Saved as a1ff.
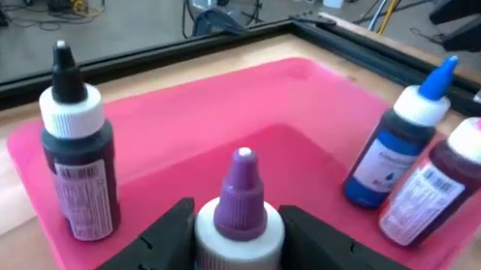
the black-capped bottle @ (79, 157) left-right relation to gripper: left
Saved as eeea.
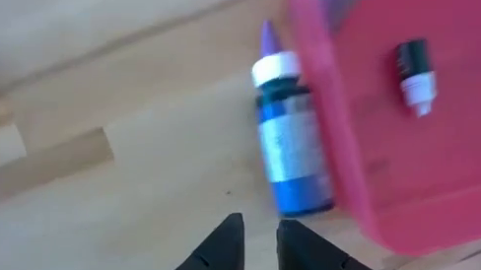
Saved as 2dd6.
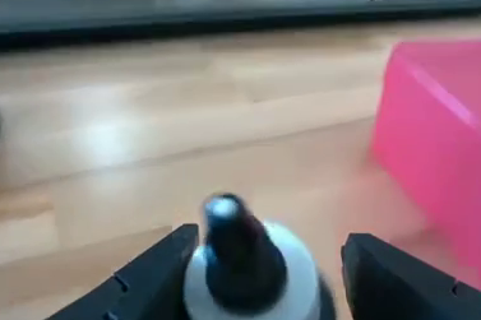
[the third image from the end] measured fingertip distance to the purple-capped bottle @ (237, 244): 2.4 centimetres
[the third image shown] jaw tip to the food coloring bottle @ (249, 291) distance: 3.5 centimetres
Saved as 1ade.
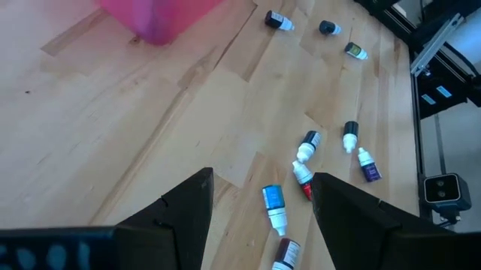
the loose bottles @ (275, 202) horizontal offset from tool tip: right 2.1 centimetres
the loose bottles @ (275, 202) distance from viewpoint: 23.6 centimetres
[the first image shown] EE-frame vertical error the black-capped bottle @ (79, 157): up 0.6 centimetres
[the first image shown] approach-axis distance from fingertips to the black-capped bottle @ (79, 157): 4.4 centimetres
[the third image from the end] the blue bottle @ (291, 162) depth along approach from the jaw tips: 8.8 centimetres
